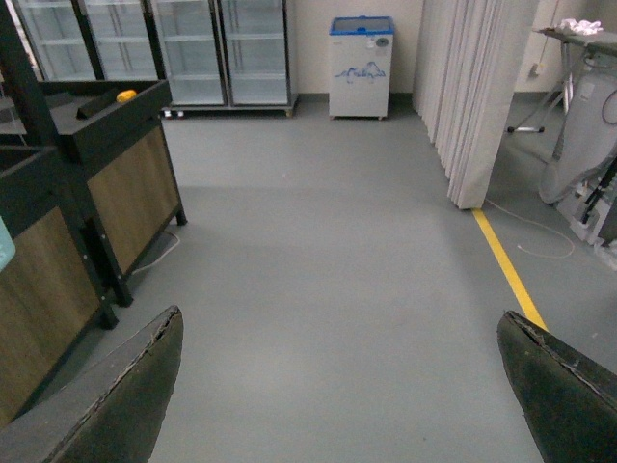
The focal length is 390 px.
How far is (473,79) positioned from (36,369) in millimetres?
2063

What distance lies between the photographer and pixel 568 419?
7.7 cm

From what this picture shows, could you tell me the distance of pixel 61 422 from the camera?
61 mm

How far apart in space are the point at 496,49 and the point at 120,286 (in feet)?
5.838

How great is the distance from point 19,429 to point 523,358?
10.0 centimetres

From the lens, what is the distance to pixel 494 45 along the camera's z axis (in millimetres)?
1623

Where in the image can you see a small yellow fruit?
[126, 95]

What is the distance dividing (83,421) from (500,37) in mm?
1926

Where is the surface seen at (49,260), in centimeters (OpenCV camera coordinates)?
(-71.2, 6.8, 104.4)

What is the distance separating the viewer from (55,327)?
106.3cm

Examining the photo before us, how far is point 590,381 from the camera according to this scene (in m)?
0.072

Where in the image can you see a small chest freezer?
(359, 53)

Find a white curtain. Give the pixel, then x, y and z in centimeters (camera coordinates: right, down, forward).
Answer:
(472, 87), at (80.1, -72.8, 186.2)

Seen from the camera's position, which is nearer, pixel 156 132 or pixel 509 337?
pixel 509 337

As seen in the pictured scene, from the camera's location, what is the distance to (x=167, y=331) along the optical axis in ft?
0.290

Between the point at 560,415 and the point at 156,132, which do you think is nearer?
the point at 560,415

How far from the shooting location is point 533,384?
0.086 meters

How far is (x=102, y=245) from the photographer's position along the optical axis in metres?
1.260

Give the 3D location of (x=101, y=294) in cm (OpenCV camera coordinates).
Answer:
(-69.9, 19.7, 128.8)

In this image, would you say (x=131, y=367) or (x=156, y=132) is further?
(x=156, y=132)
